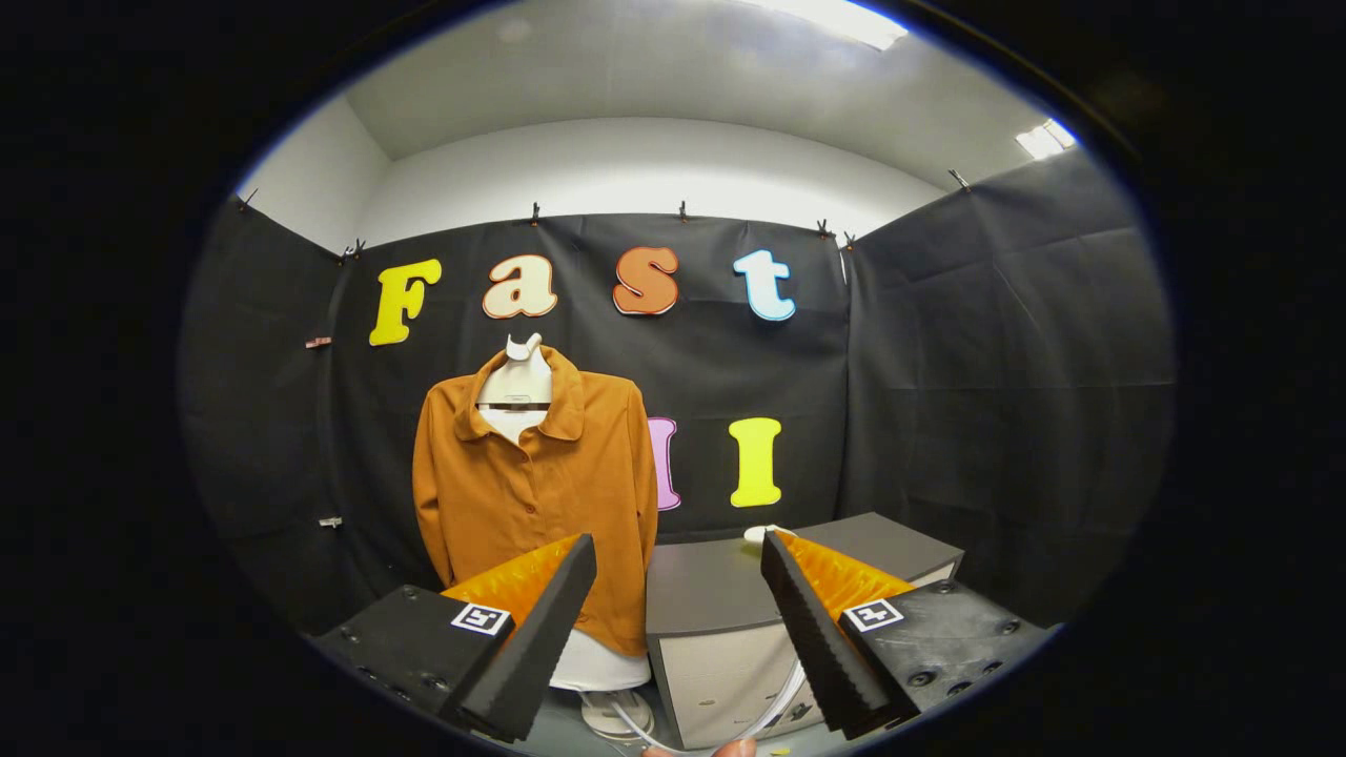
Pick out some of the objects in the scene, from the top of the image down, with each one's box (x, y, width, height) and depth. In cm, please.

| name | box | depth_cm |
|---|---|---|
| small white object | [476, 333, 76, 72] | 55.0 |
| brown button-up shirt | [412, 346, 245, 310] | 48.9 |
| pink letter | [648, 417, 32, 94] | 100.1 |

